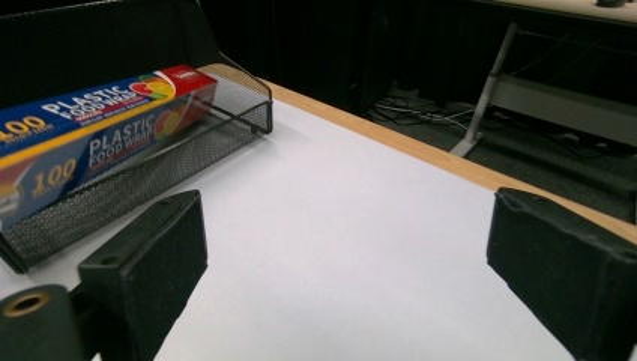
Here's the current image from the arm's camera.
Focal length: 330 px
box position in the image:
column 96, row 136
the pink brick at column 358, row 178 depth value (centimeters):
not in frame
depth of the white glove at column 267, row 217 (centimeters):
white glove not visible
